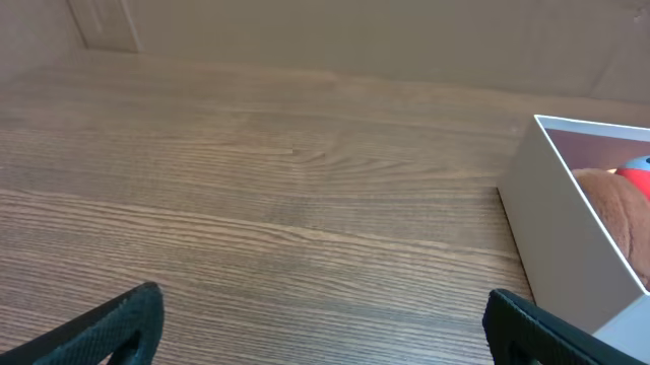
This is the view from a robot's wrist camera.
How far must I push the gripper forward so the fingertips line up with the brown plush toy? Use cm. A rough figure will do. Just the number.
13
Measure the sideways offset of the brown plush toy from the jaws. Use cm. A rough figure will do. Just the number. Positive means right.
21
